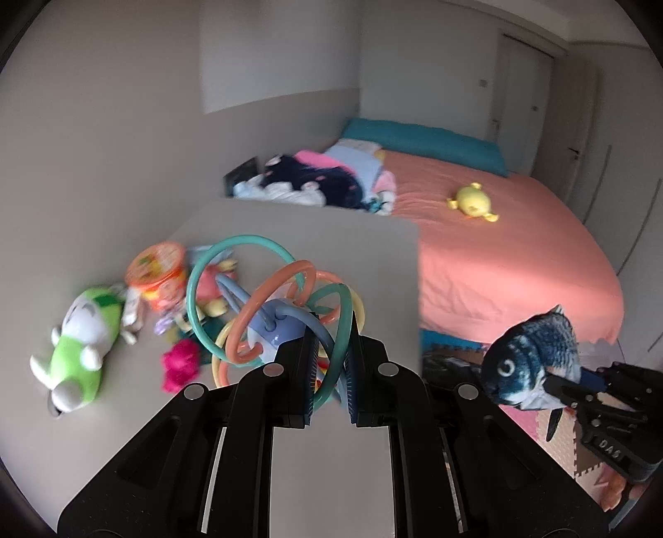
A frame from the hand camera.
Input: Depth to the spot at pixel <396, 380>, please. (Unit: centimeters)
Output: About 7.2 centimeters from the camera.
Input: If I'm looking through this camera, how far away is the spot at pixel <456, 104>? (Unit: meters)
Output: 2.244 meters or so.
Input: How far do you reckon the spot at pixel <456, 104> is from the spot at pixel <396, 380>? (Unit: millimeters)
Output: roughly 3171 millimeters
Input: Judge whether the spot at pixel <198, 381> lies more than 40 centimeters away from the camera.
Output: No.
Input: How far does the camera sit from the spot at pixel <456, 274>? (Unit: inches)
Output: Depth: 34.4 inches.
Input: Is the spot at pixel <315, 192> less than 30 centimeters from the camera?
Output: No.
